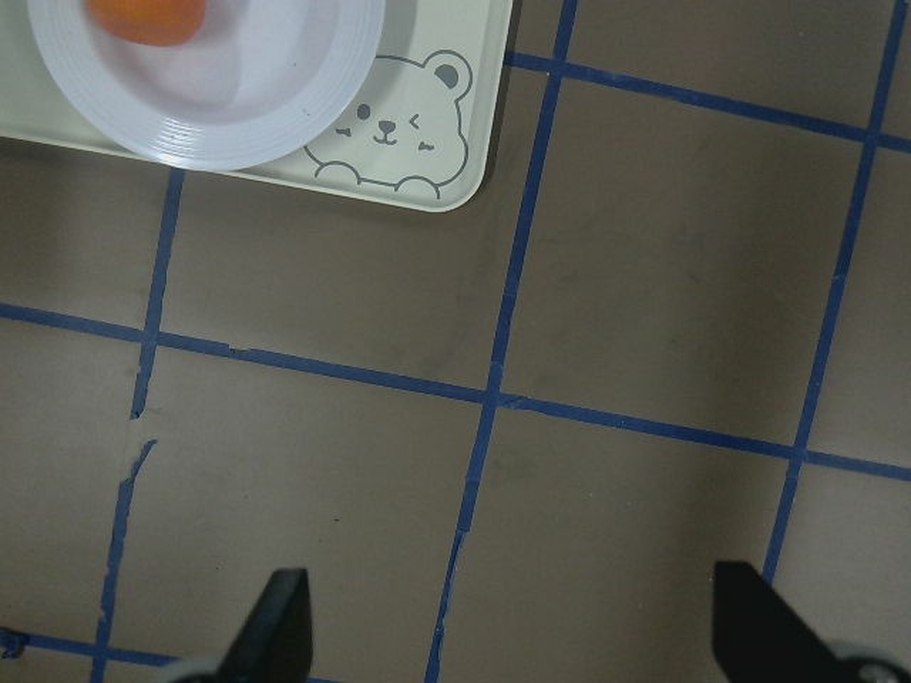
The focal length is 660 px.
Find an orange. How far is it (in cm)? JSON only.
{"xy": [150, 22], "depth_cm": 41.8}
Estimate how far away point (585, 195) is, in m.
0.47
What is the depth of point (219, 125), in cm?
45.2
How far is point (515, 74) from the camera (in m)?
0.46
